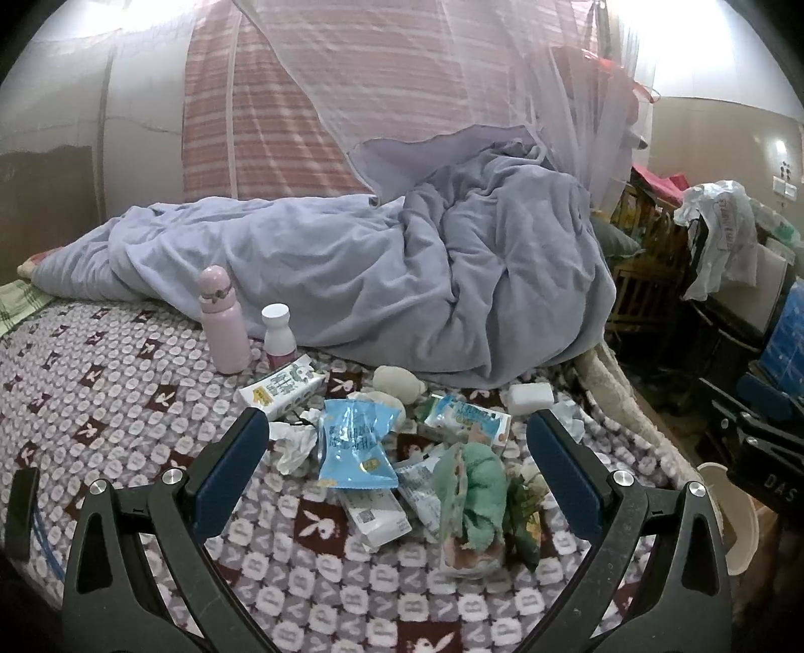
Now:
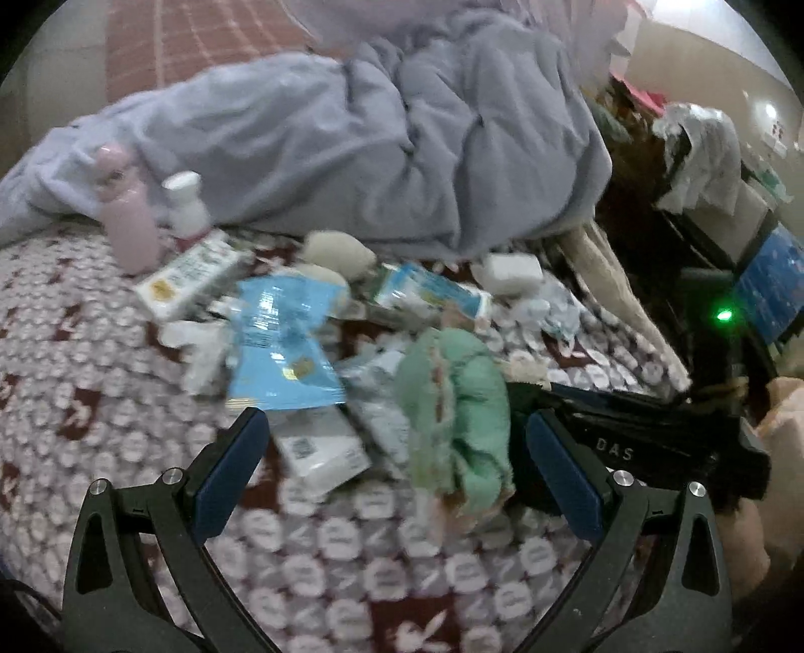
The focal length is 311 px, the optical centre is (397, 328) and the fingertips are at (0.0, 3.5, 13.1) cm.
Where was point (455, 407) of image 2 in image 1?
[467, 488]
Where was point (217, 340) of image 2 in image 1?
[306, 439]
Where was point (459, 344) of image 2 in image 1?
[476, 453]
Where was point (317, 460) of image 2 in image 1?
[375, 524]
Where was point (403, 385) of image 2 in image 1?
[437, 477]
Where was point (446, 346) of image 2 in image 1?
[466, 453]
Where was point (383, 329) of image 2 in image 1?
[429, 442]
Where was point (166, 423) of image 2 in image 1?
[261, 490]
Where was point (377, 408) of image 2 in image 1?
[420, 494]
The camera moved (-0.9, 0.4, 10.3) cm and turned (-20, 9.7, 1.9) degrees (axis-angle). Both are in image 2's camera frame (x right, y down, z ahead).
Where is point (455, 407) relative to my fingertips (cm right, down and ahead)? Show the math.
Same point in image 1: (467, 488)
Lens distortion: too large to triangulate
Depth ≈ 13.3 cm
Right of the camera ≈ 2.6 cm
Down from the camera ≈ 3.5 cm
Offset = (right, down, depth) − fingertips = (2.6, 3.5, 13.3) − (0.0, 3.5, 13.1) = (2.6, 0.0, 0.2) cm
Between the fingers? maybe
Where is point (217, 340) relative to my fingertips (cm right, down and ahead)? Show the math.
Same point in image 1: (306, 439)
Lens distortion: too large to triangulate
Depth ≈ 22.0 cm
Right of the camera ≈ -14.4 cm
Down from the camera ≈ 0.9 cm
Offset = (right, down, depth) − fingertips = (-14.4, 0.9, 22.0) − (0.0, 3.5, 13.1) = (-14.4, -2.6, 8.9) cm
Between the fingers? no
